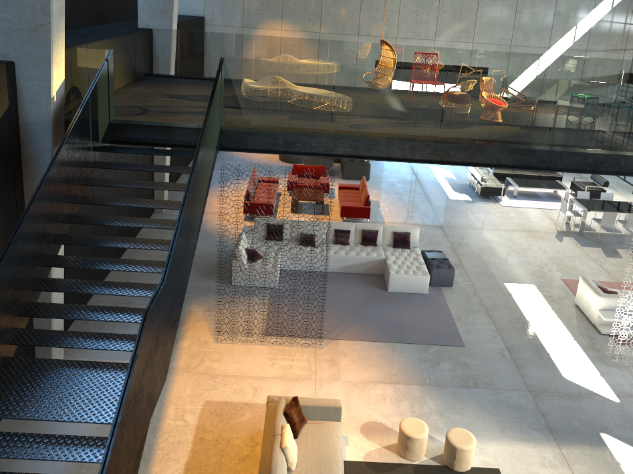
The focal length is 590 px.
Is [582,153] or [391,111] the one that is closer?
[582,153]

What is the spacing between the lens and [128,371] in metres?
5.31

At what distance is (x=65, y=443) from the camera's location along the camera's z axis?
19.4ft

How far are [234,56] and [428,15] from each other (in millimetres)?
12122

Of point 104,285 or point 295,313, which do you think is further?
point 295,313

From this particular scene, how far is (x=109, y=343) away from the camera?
682 cm

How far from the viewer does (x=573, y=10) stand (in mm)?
20134

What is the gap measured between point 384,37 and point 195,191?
49.9 feet

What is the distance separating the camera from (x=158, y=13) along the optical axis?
45.2 feet

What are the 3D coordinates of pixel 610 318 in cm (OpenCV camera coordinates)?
(561, 154, 1152)

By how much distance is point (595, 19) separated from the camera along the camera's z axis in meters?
20.3

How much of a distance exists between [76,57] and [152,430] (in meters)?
15.6

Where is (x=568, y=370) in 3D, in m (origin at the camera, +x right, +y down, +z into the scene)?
(4.36, 2.27, 10.57)

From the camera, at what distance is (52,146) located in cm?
813

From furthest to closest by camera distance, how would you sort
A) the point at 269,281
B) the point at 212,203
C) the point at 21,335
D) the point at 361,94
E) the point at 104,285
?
the point at 212,203, the point at 361,94, the point at 269,281, the point at 104,285, the point at 21,335

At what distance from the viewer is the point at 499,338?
11.3 meters

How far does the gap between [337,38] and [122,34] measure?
10.2 m

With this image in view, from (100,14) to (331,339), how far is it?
967cm

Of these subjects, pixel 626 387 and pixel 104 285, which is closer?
pixel 104 285

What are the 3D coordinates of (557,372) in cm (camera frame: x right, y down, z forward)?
(414, 229, 1049)

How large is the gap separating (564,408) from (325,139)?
222 inches

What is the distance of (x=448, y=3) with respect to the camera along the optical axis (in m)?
20.0

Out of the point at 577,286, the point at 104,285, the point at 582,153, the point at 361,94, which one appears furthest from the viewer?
the point at 361,94
